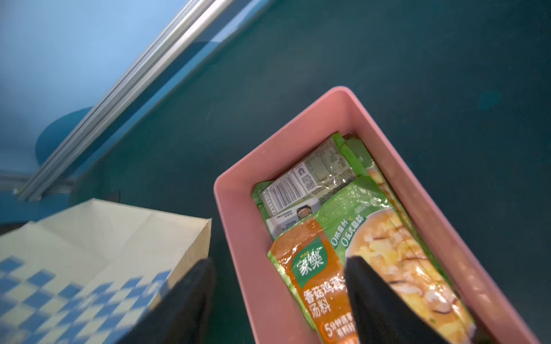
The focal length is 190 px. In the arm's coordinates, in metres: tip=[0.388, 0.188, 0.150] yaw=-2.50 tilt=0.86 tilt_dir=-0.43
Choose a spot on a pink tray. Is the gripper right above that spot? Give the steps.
Pink tray: pixel (337, 112)
Going straight down, the gripper lands at: (333, 252)
Error right in the picture ≈ 0.017 m
Error up in the picture ≈ 0.123 m
Picture right, in the arm's axes = (cos(yaw), sin(yaw)) = (cos(-2.50), sin(-2.50)) = (-0.801, -0.598)
Picture up, in the arm's axes = (-sin(yaw), cos(yaw)) = (0.598, -0.801)
Move = error right × picture right + error up × picture up = 0.017 × (-0.801, -0.598) + 0.123 × (0.598, -0.801) = (0.060, -0.109) m
Target = tip + move = (0.388, 0.188) + (0.060, -0.109) = (0.448, 0.079) m
Distance to move = √(0.060² + (-0.109)²) = 0.124 m
Lined up (within 0.02 m)? 0.124 ≥ 0.02, so no
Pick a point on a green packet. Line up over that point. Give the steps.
Green packet: pixel (289, 197)
Going straight down, the gripper lands at: (333, 252)
Error right in the picture ≈ -0.045 m
Error up in the picture ≈ 0.051 m
Picture right, in the arm's axes = (cos(yaw), sin(yaw)) = (cos(-2.50), sin(-2.50)) = (-0.801, -0.598)
Picture up, in the arm's axes = (-sin(yaw), cos(yaw)) = (0.598, -0.801)
Move = error right × picture right + error up × picture up = -0.045 × (-0.801, -0.598) + 0.051 × (0.598, -0.801) = (0.067, -0.014) m
Target = tip + move = (0.388, 0.188) + (0.067, -0.014) = (0.455, 0.174) m
Distance to move = √(0.067² + (-0.014)²) = 0.068 m
Lined up to begin with (within 0.02 m)? 0.068 ≥ 0.02, so no
